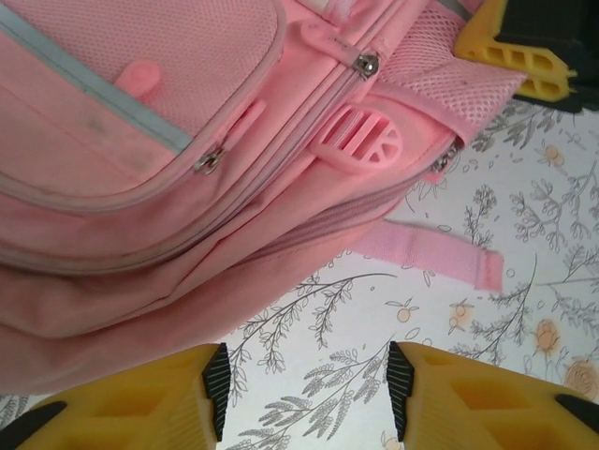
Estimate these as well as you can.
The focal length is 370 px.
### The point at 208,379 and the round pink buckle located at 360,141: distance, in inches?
4.8 inches.

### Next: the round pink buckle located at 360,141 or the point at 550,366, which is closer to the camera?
The round pink buckle located at 360,141.

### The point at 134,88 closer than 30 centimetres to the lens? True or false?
True.

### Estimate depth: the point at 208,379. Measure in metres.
0.079 metres.

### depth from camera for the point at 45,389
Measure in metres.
0.163 metres.

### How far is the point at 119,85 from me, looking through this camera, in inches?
5.8 inches.

